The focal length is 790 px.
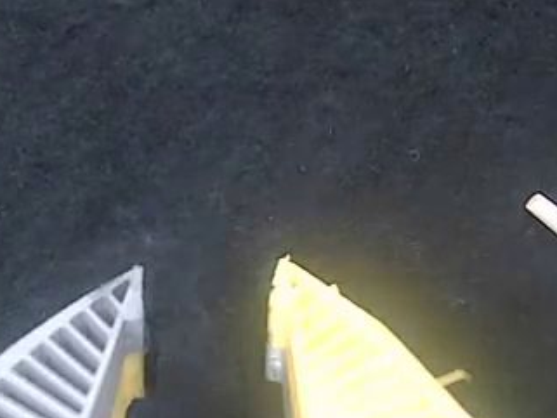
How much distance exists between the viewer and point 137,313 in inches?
4.91

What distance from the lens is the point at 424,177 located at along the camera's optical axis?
0.18 meters

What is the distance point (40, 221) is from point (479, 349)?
3.86 inches

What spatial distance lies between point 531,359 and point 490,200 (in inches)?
1.42

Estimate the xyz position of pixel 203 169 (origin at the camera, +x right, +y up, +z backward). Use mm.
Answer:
(-16, 9, -170)

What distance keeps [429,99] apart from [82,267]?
8.7 cm

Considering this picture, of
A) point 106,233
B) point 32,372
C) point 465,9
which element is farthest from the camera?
point 465,9

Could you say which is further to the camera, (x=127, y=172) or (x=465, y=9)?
(x=465, y=9)

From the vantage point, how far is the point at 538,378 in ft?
0.58

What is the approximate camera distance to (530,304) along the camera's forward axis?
0.18 m

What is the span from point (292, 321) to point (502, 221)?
78 millimetres

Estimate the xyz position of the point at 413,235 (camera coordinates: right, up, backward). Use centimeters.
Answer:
(3.0, -0.6, -17.8)

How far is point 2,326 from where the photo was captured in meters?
0.16

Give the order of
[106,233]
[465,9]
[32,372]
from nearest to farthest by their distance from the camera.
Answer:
[32,372]
[106,233]
[465,9]

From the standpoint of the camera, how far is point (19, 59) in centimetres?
16.6

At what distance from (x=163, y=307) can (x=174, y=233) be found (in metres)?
0.02

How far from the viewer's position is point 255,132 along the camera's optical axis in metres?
0.17

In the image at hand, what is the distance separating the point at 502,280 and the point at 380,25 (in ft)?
0.21

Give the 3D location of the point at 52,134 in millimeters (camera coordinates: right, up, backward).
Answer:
(-48, 16, -165)

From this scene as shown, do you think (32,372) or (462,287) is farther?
(462,287)

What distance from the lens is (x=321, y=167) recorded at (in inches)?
6.93

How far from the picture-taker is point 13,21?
16.7cm

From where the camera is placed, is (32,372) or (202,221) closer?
(32,372)
